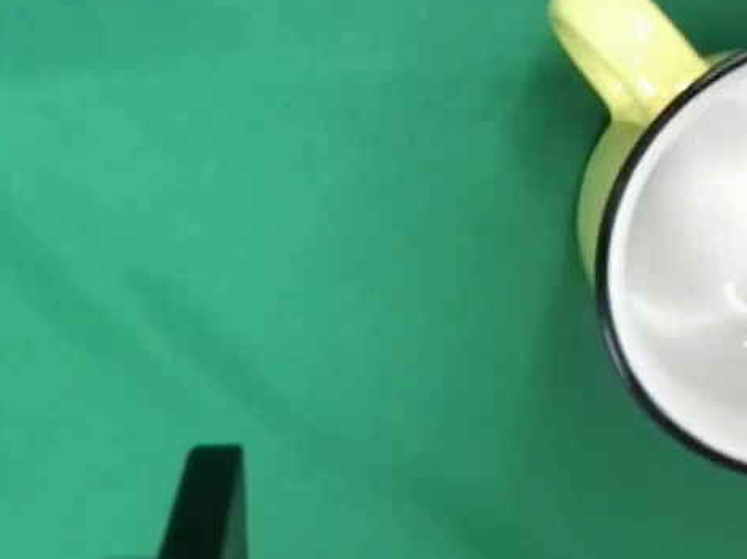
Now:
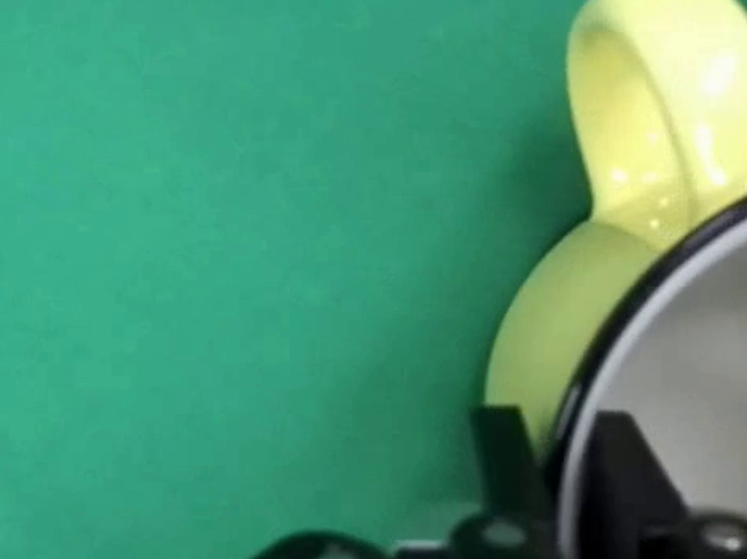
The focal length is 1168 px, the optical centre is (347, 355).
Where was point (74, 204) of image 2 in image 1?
[276, 216]
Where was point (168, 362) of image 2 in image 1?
[369, 306]
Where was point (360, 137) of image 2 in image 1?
[463, 115]
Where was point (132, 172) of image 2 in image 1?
[311, 183]
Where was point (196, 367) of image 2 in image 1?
[389, 304]
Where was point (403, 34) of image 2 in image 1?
[474, 34]
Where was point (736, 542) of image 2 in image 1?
on the gripper
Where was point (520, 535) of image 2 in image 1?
on the gripper
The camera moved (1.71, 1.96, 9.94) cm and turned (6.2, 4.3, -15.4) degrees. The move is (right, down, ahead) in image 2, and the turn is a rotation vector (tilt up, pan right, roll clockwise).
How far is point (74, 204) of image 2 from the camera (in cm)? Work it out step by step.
Same point in image 1: (276, 216)
Lens distortion: small
Without the rotation = (276, 216) rotated by (-6.2, -4.3, 15.4) degrees = (212, 316)
Disparity in x = 212 − 74 = 138 px
Pixels from centre = 212 − 347 = -135 px
Depth = (focal length × move right − pixels from centre × move ahead) / disparity = (1168 × 1.71 − (-135) × 9.94) / 138 = (1997.28 − (-1341.9)) / 138 = 3339.18 / 138 = 24.2 cm
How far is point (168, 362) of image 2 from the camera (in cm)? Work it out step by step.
Same point in image 1: (369, 306)
Lens distortion: small
Without the rotation = (369, 306) rotated by (-6.2, -4.3, 15.4) degrees = (278, 427)
Disparity in x = 278 − 168 = 110 px
Pixels from centre = 278 − 347 = -69 px
Depth = (focal length × move right − pixels from centre × move ahead) / disparity = (1168 × 1.71 − (-69) × 9.94) / 110 = (1997.28 − (-685.86)) / 110 = 2683.14 / 110 = 24.4 cm
